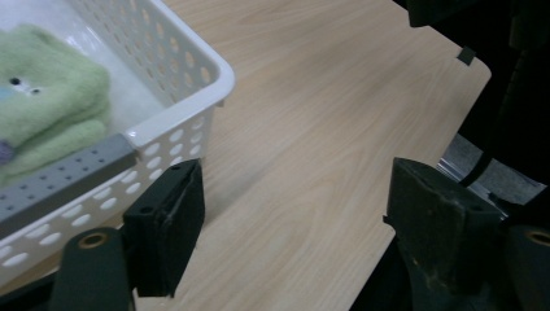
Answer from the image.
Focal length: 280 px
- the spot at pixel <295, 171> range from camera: 228 millimetres
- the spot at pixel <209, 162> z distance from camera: 213 millimetres
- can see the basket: Y
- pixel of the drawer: not in frame
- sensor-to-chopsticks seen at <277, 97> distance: not in view
